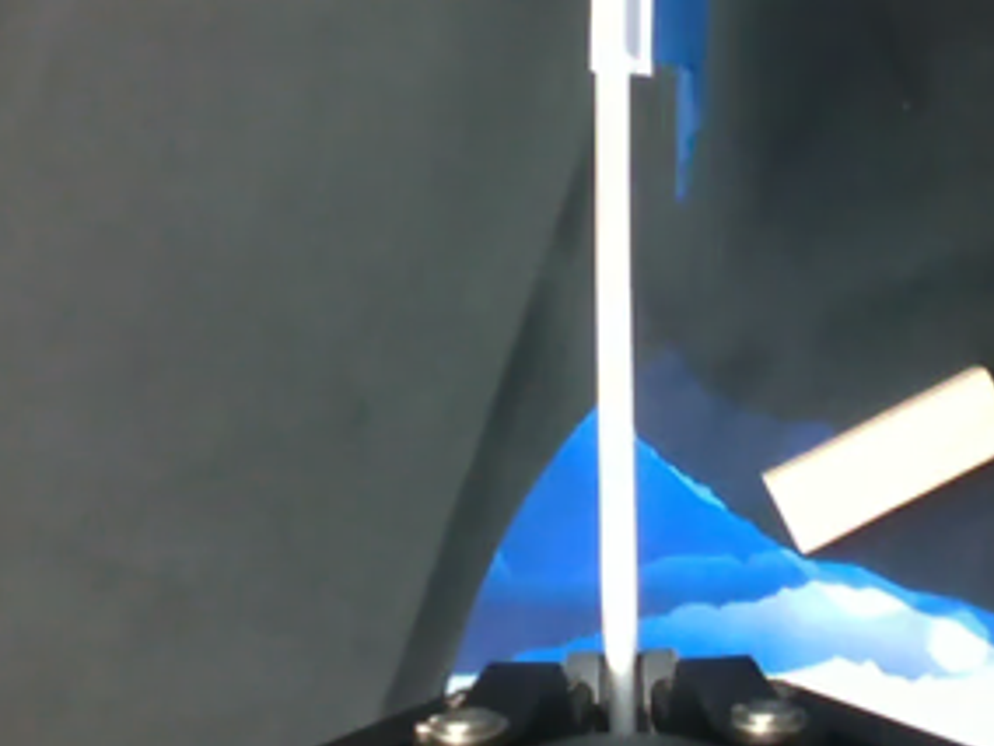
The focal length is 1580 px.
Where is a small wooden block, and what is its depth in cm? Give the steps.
Location: (943, 432)
Edges: (873, 418), (913, 499)
Span in the image = √((913 − 873)² + (499 − 418)²) = 90 px
True span ≈ 2.7 cm
Depth = focal length × true span ÷ span in the image = 1580 × 2.7 ÷ 90 = 47.4 cm
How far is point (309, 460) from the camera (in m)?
0.479
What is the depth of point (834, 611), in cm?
48.0
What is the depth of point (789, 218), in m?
0.484
